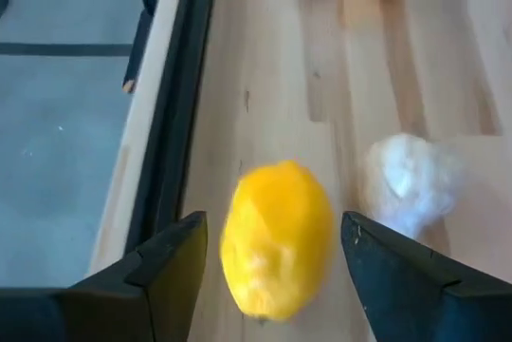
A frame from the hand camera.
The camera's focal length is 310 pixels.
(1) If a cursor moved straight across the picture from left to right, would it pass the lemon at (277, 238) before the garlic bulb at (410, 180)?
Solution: yes
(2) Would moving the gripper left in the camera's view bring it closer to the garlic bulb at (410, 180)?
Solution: no
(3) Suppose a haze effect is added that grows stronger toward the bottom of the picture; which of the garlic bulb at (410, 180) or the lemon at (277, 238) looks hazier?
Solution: the lemon
